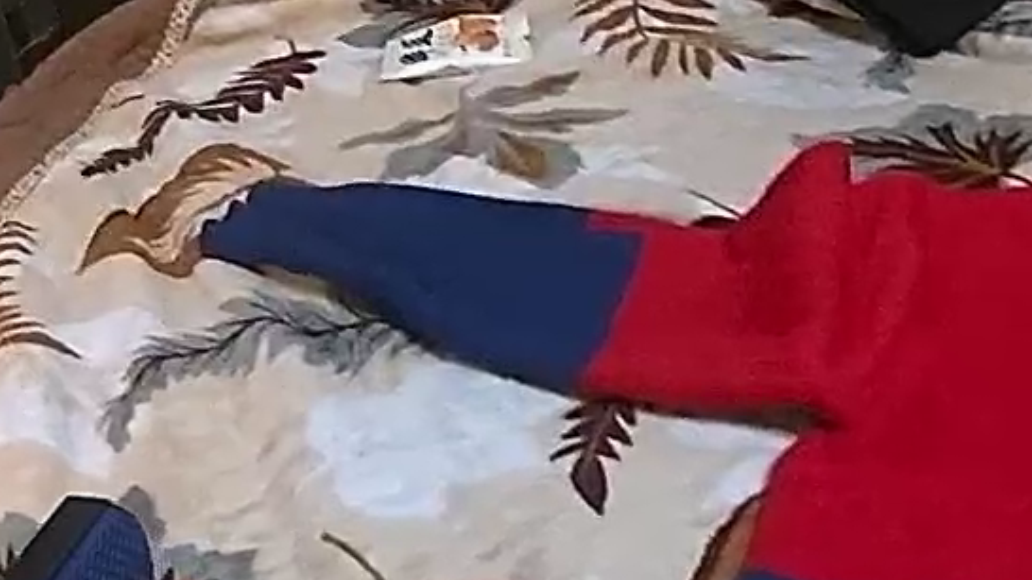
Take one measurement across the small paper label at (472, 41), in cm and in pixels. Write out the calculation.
True size ≈ 10.1 cm
Opposite edges: (383, 58), (526, 31)
Size in the image = √((526 - 383)² + (58 - 31)²) = 146 px
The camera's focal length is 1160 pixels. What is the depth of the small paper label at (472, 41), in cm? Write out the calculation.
Distance from the camera = focal length · true size / size in the image = 1160 · 10.1 / 146 = 80.2 cm
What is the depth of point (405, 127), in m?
0.708
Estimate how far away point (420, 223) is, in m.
0.594
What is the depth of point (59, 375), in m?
0.502
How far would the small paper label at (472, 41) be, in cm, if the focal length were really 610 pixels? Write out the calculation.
Distance from the camera = focal length · true size / size in the image = 610 · 10.1 / 146 = 42.2 cm
